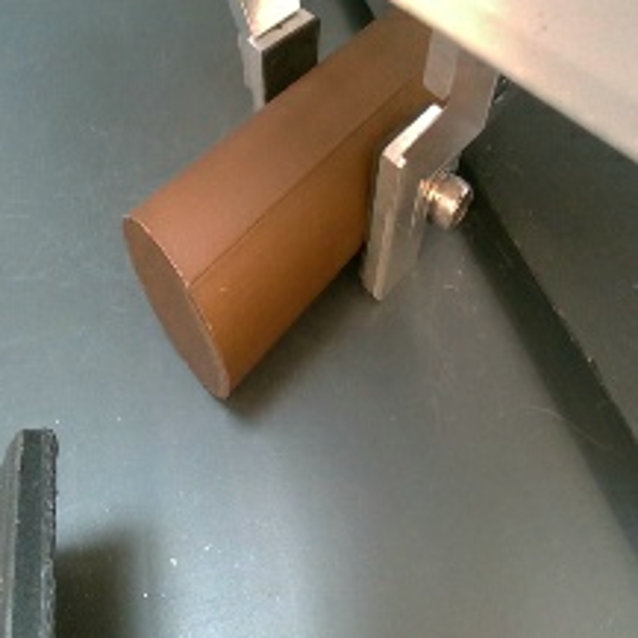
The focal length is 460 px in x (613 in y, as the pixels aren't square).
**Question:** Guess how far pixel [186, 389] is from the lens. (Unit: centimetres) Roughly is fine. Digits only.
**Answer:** 12

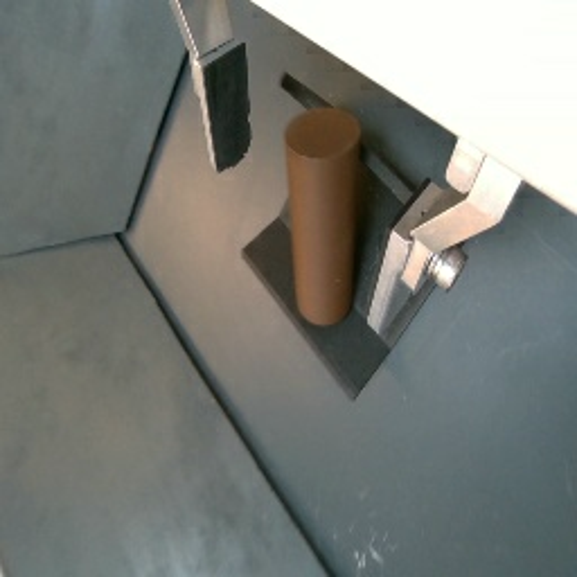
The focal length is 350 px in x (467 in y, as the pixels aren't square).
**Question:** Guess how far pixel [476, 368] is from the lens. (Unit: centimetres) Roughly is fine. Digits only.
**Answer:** 23

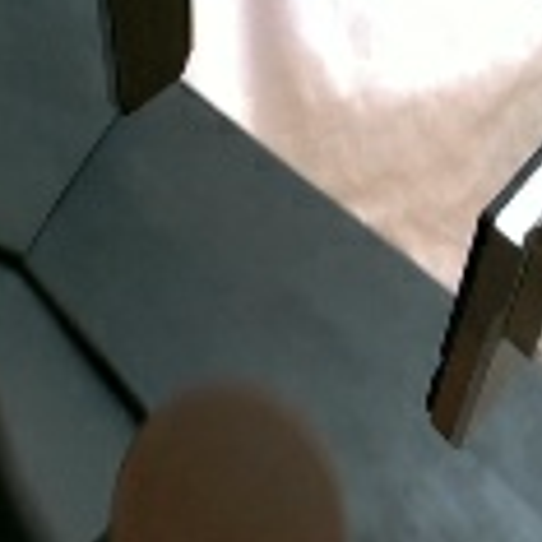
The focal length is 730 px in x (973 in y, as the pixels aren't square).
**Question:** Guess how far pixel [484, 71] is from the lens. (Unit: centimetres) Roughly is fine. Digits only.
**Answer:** 60

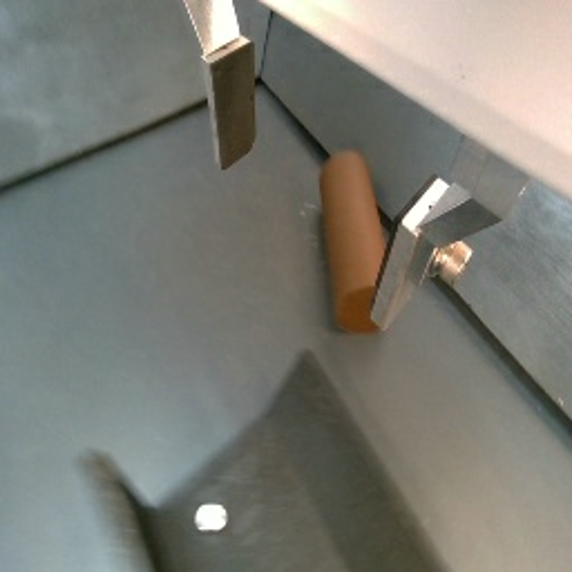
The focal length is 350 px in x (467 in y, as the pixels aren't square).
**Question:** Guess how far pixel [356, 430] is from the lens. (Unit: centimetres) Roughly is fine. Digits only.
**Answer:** 17

